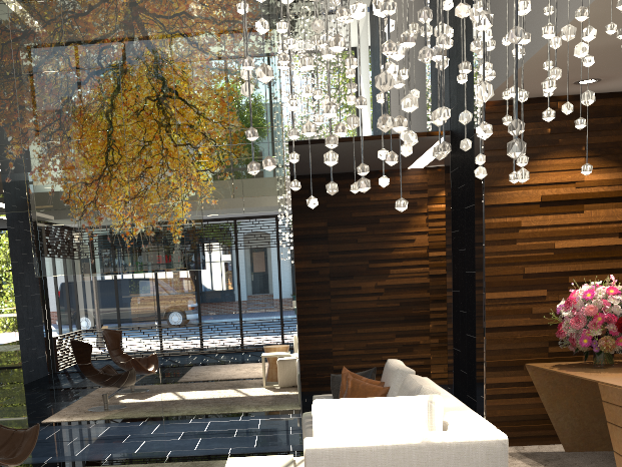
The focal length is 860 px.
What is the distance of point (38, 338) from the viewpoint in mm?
8546

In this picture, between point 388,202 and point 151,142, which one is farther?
point 388,202

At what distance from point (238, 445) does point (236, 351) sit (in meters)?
1.07

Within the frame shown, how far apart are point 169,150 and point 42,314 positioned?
2225 mm

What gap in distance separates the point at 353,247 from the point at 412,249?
0.77 meters

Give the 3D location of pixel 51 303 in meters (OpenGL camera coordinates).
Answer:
(-2.59, -0.67, -8.56)

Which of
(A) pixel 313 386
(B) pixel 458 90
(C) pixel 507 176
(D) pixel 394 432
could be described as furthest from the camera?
(A) pixel 313 386

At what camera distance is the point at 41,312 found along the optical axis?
855 centimetres

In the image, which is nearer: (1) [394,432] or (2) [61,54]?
(1) [394,432]

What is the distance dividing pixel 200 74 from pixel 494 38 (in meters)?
2.41

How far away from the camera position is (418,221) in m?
11.6

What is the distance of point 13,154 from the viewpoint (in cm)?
771

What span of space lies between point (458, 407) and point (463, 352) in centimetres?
292

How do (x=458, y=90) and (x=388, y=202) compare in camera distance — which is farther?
(x=388, y=202)

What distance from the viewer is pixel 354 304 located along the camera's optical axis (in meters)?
11.6

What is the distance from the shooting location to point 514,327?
7300 millimetres

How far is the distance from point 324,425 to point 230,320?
4.17m

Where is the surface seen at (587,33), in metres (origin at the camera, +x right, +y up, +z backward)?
(0.87, 0.60, -3.04)

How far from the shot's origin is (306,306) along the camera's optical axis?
11.5 meters

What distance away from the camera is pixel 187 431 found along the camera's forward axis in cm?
853

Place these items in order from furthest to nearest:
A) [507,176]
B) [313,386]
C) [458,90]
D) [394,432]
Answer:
1. [313,386]
2. [458,90]
3. [507,176]
4. [394,432]

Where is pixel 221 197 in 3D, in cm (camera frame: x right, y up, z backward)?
(-78, 29, -774)

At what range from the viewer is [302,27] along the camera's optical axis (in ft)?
28.7
